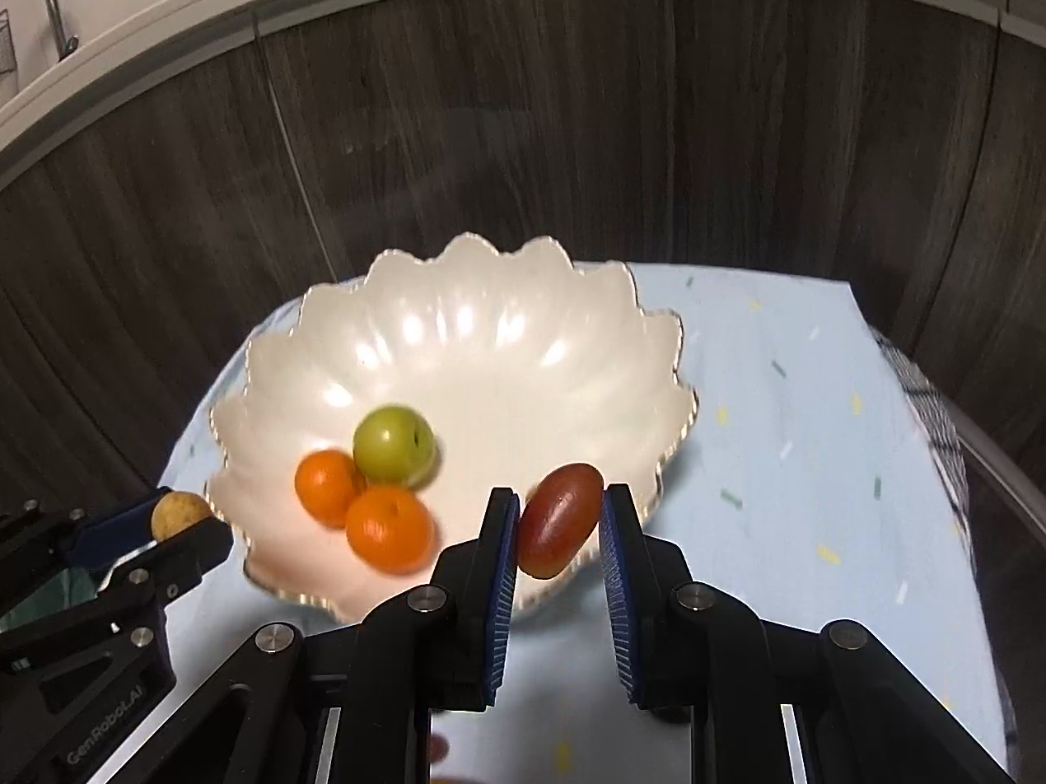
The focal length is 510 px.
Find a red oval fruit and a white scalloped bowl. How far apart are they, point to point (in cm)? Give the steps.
Red oval fruit: pixel (561, 522), depth ≈ 11.1 cm
White scalloped bowl: pixel (518, 329), depth ≈ 36.1 cm
Gap in the image plane ≈ 6.9 cm
Depth gap = 36.1 - 11.1 = 25.0 cm
Total distance = √(gap in the image plane² + depth gap²) = √(6.9² + 25.0²) = 25.9 cm
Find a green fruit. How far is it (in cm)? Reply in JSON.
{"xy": [394, 445], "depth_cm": 26.5}
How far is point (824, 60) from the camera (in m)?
0.334
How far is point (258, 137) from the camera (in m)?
0.385
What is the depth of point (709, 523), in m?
0.261
